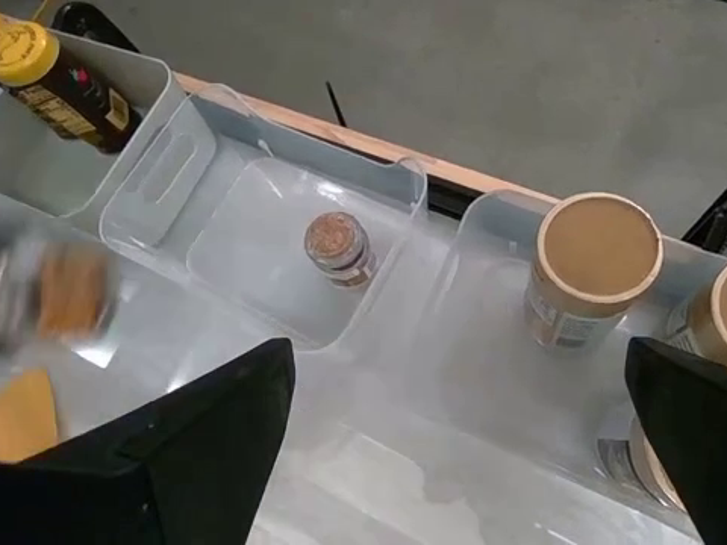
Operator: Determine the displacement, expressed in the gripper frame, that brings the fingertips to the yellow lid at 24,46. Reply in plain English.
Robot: Move 0.301 metres left, 0.088 metres up and 0.297 metres forward.
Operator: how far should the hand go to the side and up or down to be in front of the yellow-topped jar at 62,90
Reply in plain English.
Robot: About 0.290 metres left and 0.058 metres up.
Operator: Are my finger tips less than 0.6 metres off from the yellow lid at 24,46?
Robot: yes
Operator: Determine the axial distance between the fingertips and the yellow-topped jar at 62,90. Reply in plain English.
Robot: Approx. 0.311 metres.
